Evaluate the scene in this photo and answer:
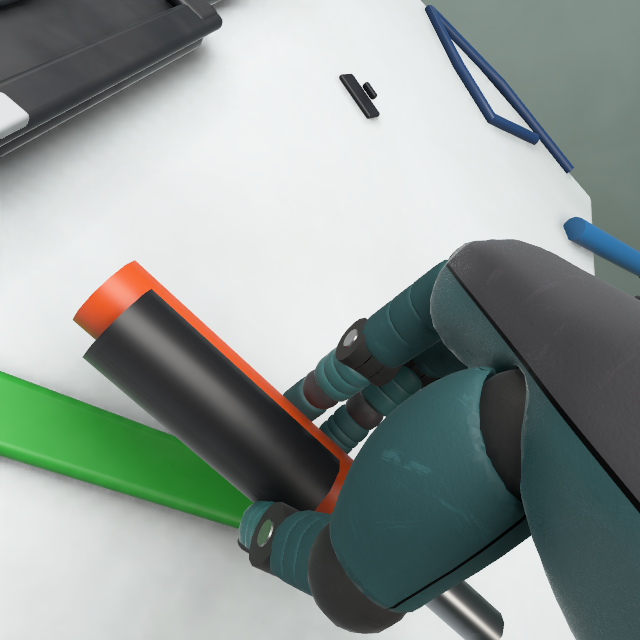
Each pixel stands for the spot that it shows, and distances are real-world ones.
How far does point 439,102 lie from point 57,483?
53.7cm

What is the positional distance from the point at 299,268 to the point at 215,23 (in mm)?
164

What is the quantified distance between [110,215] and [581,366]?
23.3cm

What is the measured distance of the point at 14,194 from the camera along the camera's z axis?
224 millimetres

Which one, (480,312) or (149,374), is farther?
(149,374)

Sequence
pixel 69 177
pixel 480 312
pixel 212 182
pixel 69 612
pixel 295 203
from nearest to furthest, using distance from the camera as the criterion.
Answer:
pixel 480 312 → pixel 69 612 → pixel 69 177 → pixel 212 182 → pixel 295 203

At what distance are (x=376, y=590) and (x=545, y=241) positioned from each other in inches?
22.35

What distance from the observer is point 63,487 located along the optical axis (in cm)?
18.8

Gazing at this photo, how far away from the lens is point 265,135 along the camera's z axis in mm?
351

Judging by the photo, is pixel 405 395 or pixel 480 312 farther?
pixel 405 395

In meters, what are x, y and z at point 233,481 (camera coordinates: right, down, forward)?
(-0.026, 0.049, 0.155)

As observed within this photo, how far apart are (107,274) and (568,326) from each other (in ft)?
0.68

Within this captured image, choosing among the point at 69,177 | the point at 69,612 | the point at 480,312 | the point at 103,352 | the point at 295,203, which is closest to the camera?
the point at 480,312

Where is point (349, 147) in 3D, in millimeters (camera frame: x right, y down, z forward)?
(24, -139, 411)

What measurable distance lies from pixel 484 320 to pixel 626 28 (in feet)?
5.98

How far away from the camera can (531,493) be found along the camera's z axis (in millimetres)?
69

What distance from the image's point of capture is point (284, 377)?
272mm

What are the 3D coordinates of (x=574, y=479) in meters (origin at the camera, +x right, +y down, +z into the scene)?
(0.030, 0.019, 0.061)

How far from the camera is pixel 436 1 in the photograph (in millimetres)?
1590

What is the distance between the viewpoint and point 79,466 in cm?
18.7

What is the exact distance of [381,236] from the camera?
1.261ft

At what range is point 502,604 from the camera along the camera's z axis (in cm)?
29.8

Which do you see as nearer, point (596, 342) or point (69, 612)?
point (596, 342)
